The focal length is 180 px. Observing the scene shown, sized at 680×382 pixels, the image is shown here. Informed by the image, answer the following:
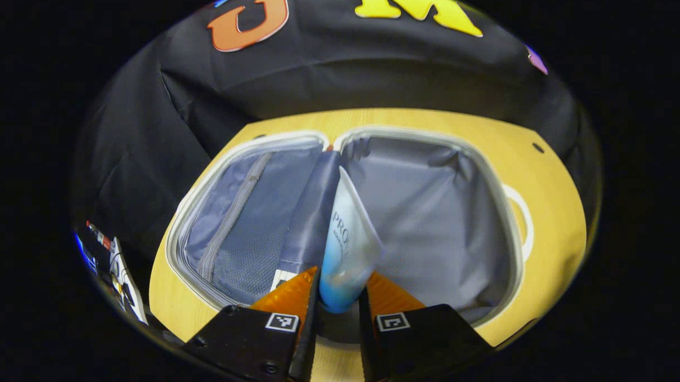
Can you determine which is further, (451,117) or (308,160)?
(451,117)

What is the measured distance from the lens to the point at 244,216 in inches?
7.51

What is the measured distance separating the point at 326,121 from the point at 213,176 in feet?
1.00

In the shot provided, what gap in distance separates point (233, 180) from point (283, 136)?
111 millimetres

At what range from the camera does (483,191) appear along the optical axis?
0.17m

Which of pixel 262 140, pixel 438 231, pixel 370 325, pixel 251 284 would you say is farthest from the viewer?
pixel 262 140

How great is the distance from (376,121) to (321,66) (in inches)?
8.68

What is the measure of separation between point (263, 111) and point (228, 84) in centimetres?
17.1

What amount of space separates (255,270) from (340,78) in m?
0.48

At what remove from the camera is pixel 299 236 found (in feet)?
0.46

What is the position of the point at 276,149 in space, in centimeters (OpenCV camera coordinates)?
(-10.4, -7.8, 26.7)

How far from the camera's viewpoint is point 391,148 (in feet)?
0.81

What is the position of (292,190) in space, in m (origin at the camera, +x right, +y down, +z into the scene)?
(-0.058, -0.001, 0.210)

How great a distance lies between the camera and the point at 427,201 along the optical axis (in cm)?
21.2

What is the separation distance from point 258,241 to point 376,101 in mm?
454

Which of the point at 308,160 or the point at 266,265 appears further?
the point at 308,160

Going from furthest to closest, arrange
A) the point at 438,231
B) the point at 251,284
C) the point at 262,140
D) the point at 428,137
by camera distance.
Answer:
the point at 262,140 > the point at 428,137 > the point at 438,231 > the point at 251,284

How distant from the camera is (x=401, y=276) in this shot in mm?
155

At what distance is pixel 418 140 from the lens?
0.745 ft

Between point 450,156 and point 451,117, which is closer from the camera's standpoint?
point 450,156

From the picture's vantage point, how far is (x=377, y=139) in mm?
244

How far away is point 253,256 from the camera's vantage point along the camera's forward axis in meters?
0.15

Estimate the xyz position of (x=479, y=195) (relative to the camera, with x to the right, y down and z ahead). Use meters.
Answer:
(0.177, 0.005, 0.173)
